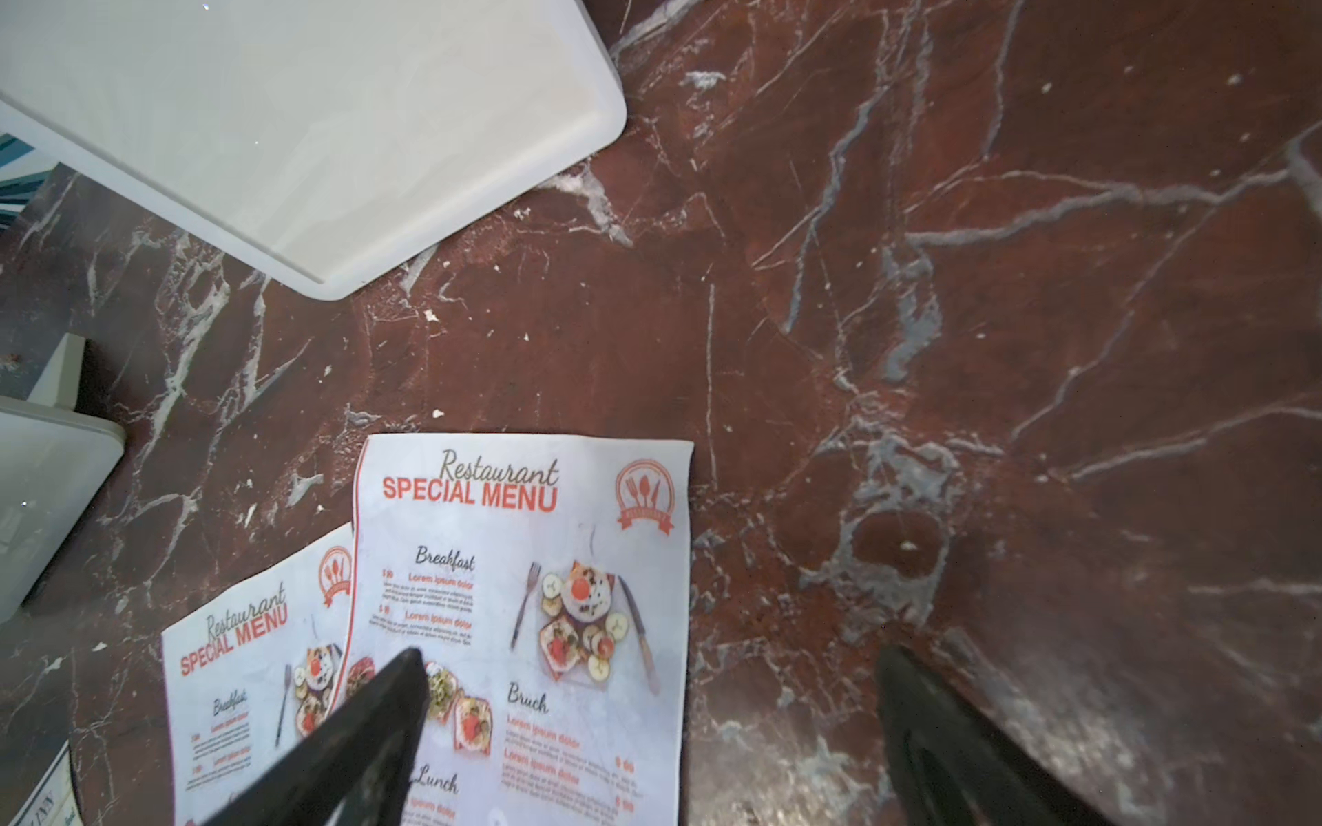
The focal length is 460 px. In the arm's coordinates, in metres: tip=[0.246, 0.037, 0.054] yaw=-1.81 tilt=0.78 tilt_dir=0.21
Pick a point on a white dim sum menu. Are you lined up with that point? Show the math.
White dim sum menu: at (520, 540)
Going straight down, the gripper lands at: (711, 627)
Offset right in the image ≈ -0.067 m
Offset up in the image ≈ 0.022 m
Image right, in the arm's axes = (cos(yaw), sin(yaw)) = (cos(-1.81), sin(-1.81)) = (-0.237, -0.972)
Image up, in the arm's axes = (-sin(yaw), cos(yaw)) = (0.972, -0.237)
Move = offset right × image right + offset up × image up = -0.067 × (-0.237, -0.972) + 0.022 × (0.972, -0.237) = (0.037, 0.060) m
New position = tip + move = (0.246, 0.037) + (0.037, 0.060) = (0.283, 0.097) m
Distance to move = √(0.037² + 0.060²) = 0.070 m
Lined up (within 0.02 m)? 0.070 ≥ 0.02, so no
